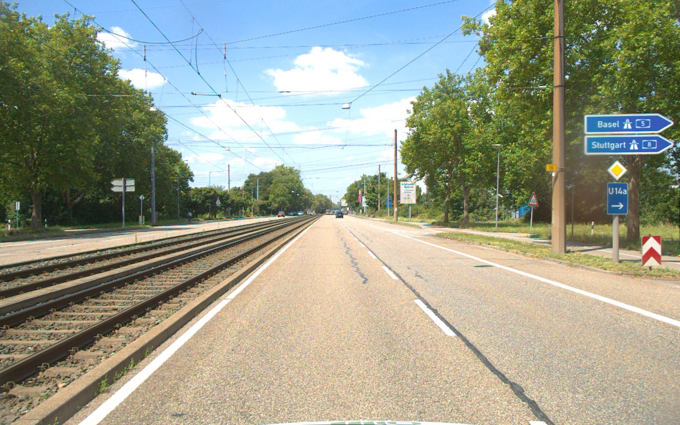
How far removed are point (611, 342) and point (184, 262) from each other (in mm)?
13544

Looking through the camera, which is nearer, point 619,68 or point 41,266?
point 41,266

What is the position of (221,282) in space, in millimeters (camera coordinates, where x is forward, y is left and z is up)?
(12412, 2698, -1510)

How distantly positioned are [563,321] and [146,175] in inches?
2884

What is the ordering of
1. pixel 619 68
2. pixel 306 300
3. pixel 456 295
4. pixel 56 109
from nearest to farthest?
pixel 306 300 → pixel 456 295 → pixel 619 68 → pixel 56 109

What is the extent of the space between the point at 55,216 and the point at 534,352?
67986mm

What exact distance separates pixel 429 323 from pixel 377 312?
0.98 m

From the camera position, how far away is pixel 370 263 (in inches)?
677

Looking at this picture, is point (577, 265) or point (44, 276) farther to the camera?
point (577, 265)

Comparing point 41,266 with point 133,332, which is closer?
point 133,332

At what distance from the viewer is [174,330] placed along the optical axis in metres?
6.89

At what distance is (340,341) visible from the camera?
6.84 metres

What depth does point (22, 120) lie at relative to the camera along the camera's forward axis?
40.1m

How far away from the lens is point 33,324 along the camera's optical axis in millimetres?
8325

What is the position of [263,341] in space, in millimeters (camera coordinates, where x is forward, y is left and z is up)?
(6729, 970, -1488)

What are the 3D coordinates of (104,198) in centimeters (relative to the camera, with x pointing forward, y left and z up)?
(7207, 3039, 124)

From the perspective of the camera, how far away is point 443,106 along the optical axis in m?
48.5

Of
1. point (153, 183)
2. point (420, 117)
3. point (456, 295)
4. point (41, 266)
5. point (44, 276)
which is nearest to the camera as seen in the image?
point (456, 295)

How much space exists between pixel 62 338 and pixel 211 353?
2.74 meters

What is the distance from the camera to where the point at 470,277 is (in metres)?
13.8

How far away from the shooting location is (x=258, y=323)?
785 centimetres

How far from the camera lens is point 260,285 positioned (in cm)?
1166

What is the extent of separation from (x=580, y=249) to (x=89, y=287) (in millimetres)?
18166
